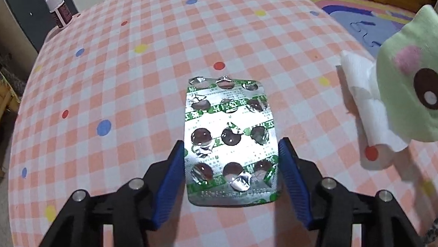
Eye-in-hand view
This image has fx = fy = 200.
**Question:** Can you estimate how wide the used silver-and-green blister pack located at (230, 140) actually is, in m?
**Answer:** 0.056

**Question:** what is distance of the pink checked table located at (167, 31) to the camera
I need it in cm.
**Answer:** 20.9

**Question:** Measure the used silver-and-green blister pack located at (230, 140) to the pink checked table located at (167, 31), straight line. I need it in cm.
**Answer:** 15.0

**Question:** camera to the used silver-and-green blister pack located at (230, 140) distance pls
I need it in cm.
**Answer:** 11.8

